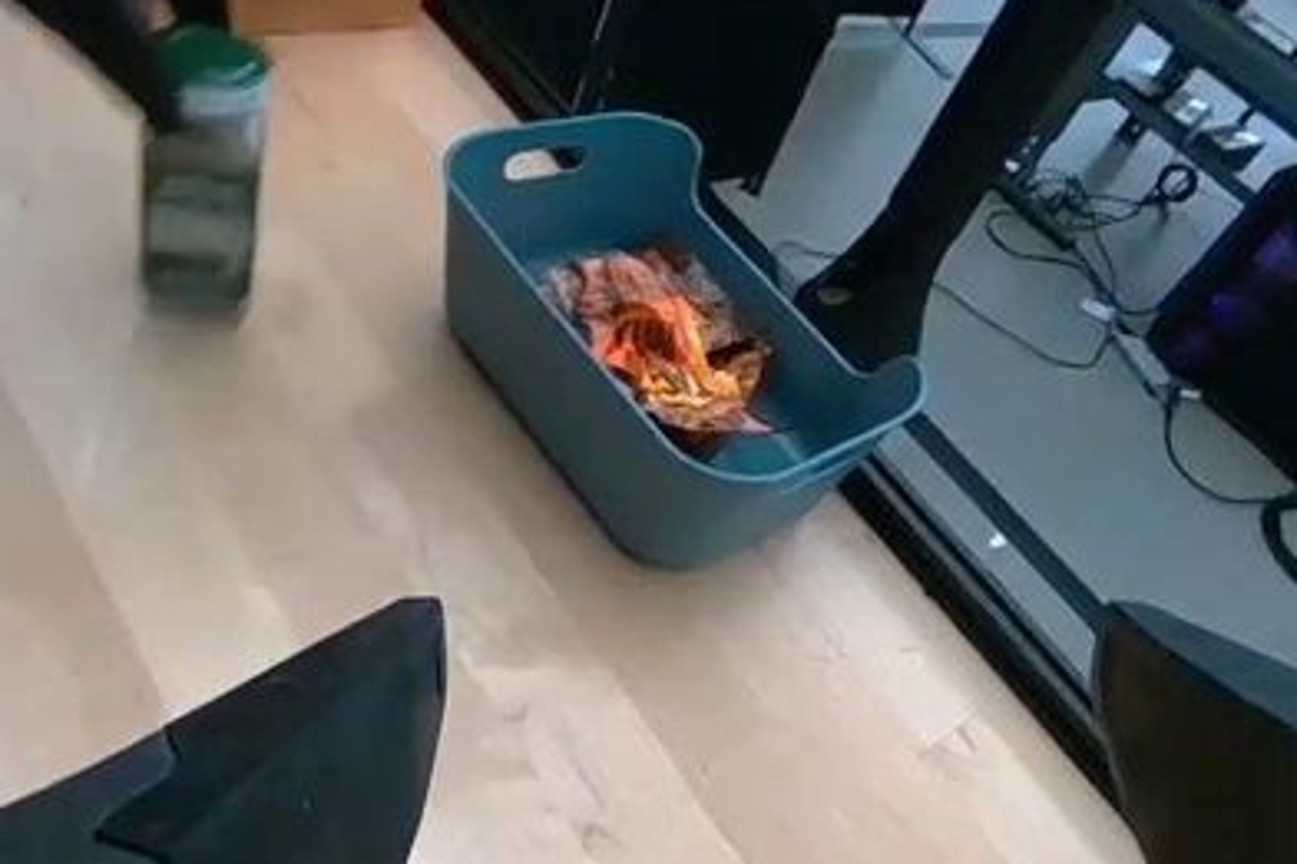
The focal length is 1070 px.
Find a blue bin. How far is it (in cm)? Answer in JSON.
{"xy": [686, 511], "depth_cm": 39.8}
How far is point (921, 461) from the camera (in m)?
1.907
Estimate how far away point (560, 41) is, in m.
1.658
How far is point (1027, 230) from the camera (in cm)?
262.4
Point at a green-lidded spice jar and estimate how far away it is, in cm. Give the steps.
Location: (203, 163)
Edge pixels: (191, 305), (213, 31)
Span in pixels = sqrt((213 - 191)^2 + (305 - 31)^2) = 275 px
Actual span ≈ 10.8 cm
Distance = focal length * actual span / span in pixels = 1070 * 10.8 / 275 = 42.0 cm
